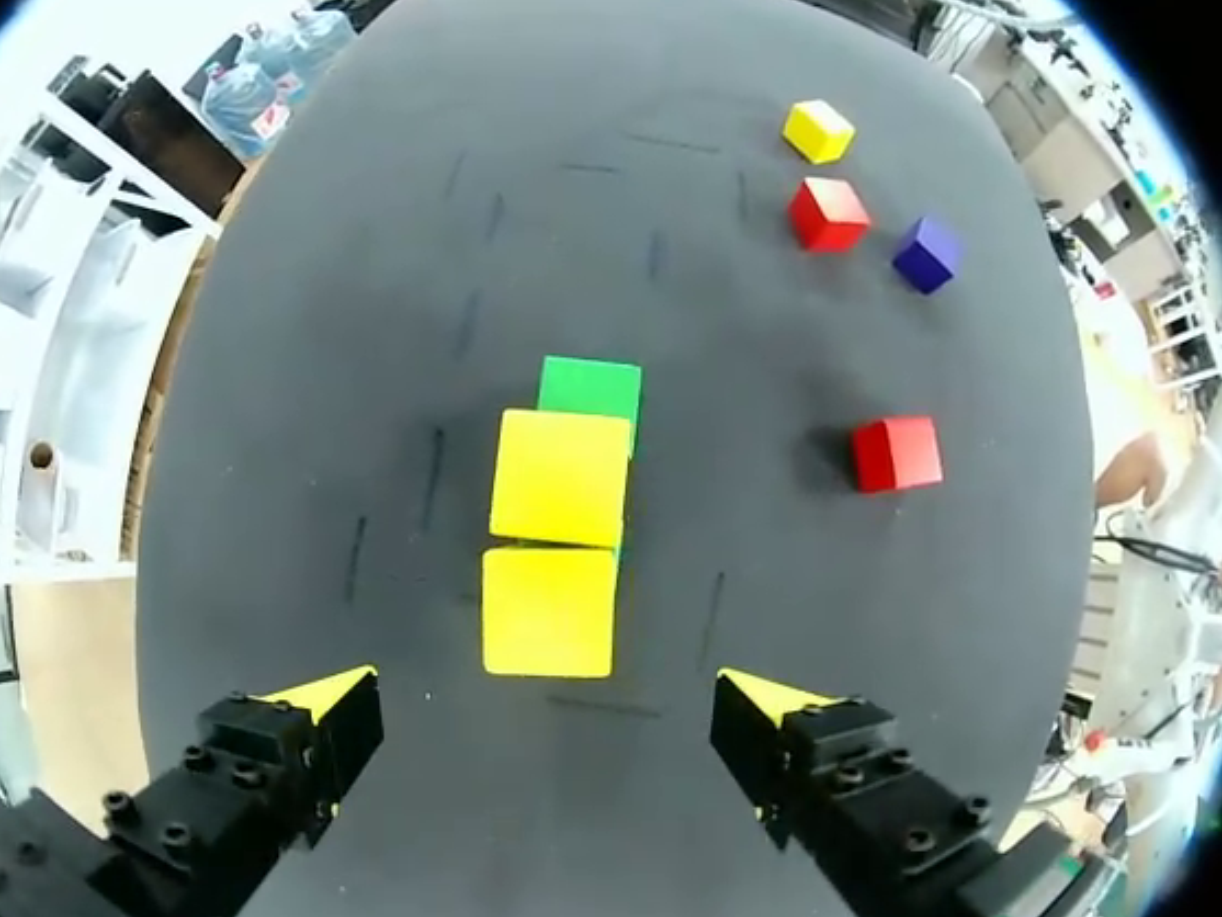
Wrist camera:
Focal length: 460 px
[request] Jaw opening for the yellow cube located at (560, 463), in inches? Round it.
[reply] 1
